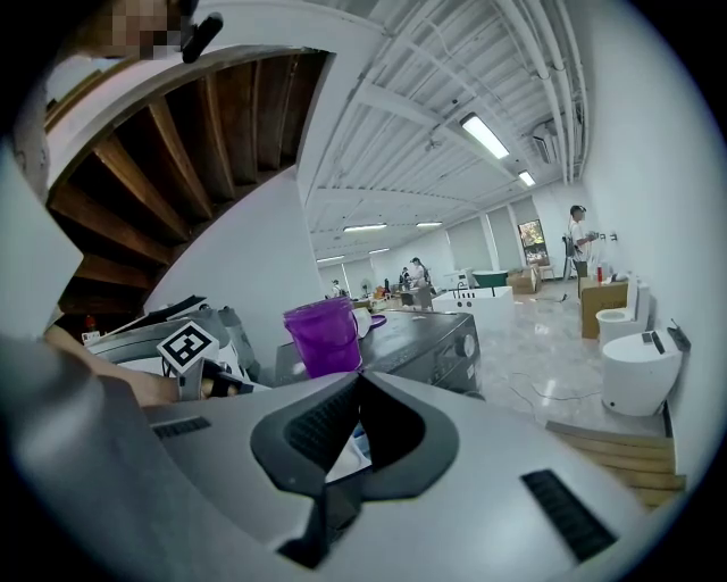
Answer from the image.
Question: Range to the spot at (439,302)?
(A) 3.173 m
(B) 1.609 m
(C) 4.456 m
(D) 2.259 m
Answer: (A) 3.173 m

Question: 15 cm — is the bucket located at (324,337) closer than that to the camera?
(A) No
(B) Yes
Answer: (A) No

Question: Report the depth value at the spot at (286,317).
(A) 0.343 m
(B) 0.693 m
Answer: (A) 0.343 m

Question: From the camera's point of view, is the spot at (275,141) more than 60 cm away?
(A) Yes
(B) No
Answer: (A) Yes

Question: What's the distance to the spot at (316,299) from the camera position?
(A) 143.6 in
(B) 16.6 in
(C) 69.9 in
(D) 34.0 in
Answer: (C) 69.9 in

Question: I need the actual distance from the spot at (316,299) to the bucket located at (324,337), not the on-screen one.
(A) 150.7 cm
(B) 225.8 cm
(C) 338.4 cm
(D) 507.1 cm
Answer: (A) 150.7 cm

